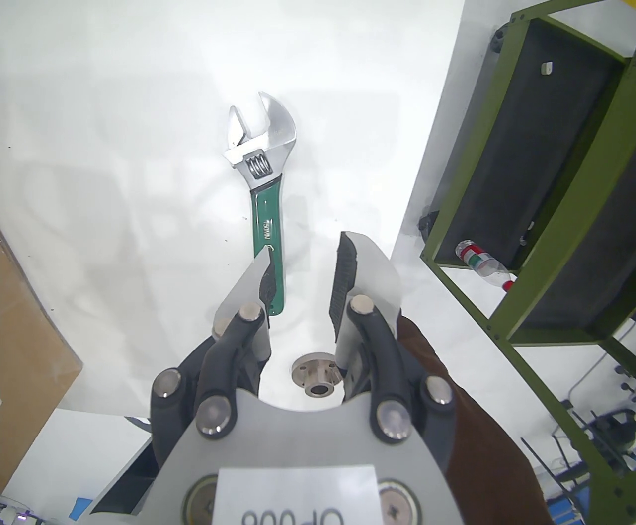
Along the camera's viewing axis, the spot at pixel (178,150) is 13.6 centimeters out.
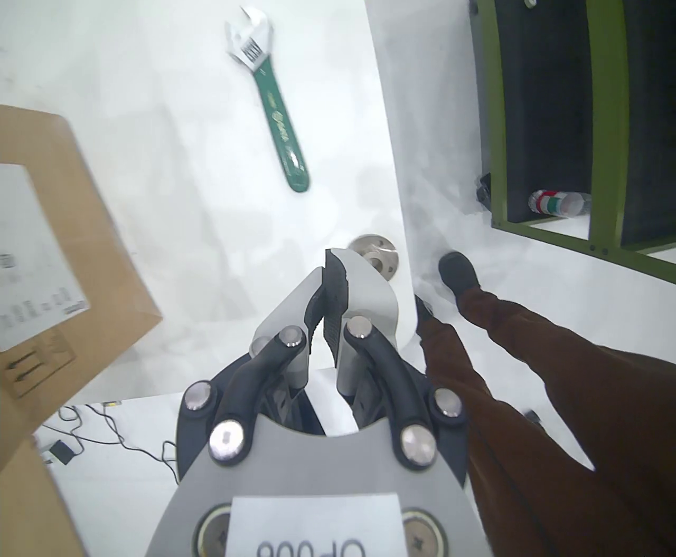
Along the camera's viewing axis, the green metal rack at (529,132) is 63.6 centimeters out.
